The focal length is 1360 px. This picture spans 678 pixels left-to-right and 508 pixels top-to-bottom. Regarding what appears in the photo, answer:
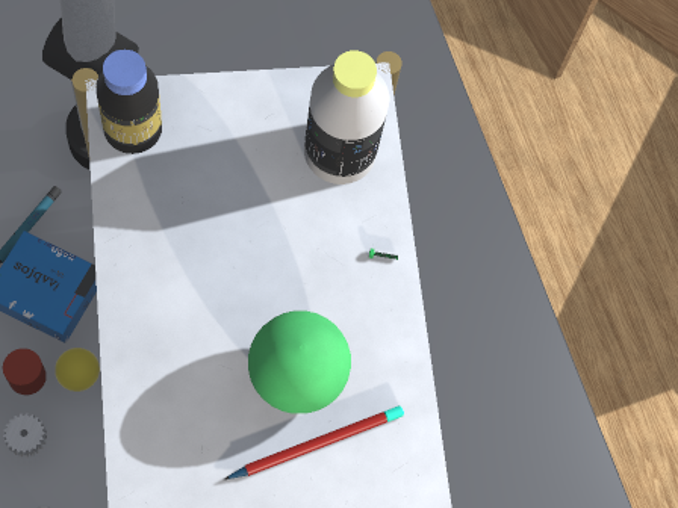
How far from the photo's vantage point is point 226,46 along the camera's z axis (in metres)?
1.400

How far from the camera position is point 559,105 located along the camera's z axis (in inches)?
94.90

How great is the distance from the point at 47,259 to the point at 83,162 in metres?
0.109

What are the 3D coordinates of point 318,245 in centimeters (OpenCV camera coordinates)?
(-1.5, -0.6, 103.8)

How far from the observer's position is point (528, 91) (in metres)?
2.415

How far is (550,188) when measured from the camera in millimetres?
2351

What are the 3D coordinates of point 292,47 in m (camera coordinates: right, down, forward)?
(-0.048, -0.213, 1.406)

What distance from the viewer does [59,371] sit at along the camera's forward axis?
1.232 meters

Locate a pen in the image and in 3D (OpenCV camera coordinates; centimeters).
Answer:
(318, 443), at (-1.5, 13.6, 97.5)

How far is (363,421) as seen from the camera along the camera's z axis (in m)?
0.984

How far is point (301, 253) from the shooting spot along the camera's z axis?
103.5cm

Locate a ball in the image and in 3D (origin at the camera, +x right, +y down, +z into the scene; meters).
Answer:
(77, 369), at (-0.234, 0.104, 1.228)

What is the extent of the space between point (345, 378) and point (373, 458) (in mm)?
70

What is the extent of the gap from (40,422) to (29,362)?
5.5 cm

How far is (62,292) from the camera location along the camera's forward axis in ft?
4.142
